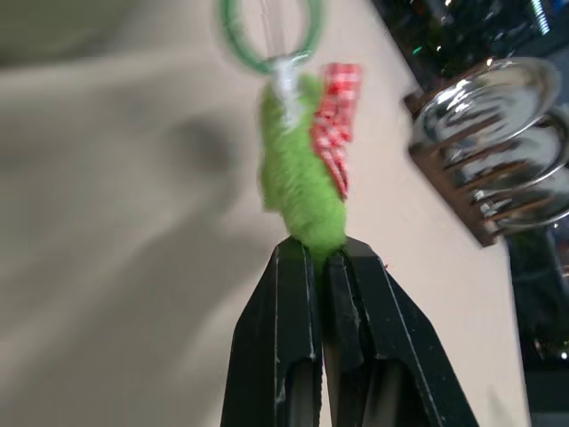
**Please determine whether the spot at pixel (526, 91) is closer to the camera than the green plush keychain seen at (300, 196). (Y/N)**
N

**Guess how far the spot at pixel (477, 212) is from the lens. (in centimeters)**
It's about 49.2 cm away.

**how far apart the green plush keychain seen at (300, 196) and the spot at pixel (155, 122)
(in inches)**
About 3.9 in, straight-line.

